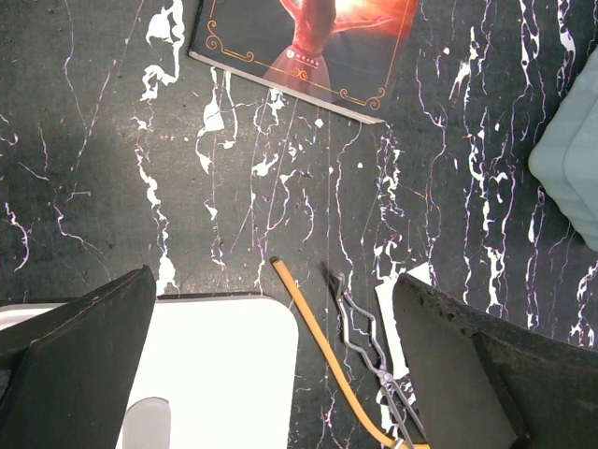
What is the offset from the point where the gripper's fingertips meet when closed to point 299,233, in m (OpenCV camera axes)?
(0.011, -0.012, 0.158)

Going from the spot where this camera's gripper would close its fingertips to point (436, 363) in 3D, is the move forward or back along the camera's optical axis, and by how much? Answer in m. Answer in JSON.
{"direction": "back", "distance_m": 0.040}

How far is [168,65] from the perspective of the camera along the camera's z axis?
0.813 feet

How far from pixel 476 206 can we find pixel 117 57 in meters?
0.325

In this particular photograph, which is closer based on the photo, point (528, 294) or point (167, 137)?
point (167, 137)

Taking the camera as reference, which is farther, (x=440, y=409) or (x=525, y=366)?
(x=440, y=409)

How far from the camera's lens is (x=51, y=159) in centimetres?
22.6

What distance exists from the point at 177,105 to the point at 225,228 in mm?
87

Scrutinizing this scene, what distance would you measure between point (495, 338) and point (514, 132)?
0.367m

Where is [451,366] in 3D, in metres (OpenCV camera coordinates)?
(0.037, 0.035, 0.100)

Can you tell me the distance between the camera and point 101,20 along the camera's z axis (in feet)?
0.746

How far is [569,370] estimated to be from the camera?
6.3cm

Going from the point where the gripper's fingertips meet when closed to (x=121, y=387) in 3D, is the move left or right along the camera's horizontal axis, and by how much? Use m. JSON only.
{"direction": "left", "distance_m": 0.042}

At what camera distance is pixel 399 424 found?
0.378 m

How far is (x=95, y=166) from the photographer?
237 mm

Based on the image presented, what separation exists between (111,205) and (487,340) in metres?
0.225

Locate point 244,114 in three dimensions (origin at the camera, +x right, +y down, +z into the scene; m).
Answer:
(-0.038, -0.075, 0.274)

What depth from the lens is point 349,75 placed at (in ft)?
0.950

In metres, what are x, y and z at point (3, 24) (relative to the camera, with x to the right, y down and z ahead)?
(-0.159, -0.107, 0.207)

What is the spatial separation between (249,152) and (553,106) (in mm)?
326

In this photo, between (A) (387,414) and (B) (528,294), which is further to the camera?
(B) (528,294)

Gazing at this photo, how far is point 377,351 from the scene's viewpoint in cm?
35.5

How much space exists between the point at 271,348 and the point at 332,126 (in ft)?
0.562

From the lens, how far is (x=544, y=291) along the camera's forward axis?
455 mm

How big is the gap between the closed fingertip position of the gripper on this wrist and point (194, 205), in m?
0.137

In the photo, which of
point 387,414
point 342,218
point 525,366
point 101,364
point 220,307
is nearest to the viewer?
point 525,366

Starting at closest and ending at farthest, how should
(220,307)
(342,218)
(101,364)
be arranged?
1. (101,364)
2. (220,307)
3. (342,218)
